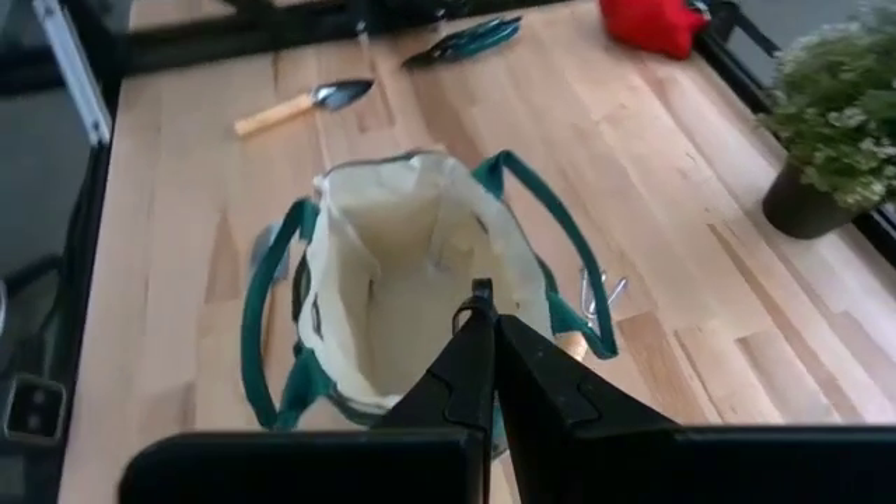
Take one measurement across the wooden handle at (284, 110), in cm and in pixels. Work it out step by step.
Real size ~ 9.6 cm
Edges: (235, 131), (313, 99)
Apparent size = sqrt((313 - 235)**2 + (131 - 99)**2) = 84 px
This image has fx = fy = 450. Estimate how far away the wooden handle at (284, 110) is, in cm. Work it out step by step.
Distance from the camera = focal length * real size / apparent size = 450 * 9.6 / 84 = 51.4 cm
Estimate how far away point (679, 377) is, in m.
0.371
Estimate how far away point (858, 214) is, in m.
0.439
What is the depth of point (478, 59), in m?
0.588
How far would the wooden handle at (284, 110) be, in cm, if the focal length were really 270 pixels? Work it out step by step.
Distance from the camera = focal length * real size / apparent size = 270 * 9.6 / 84 = 30.9 cm
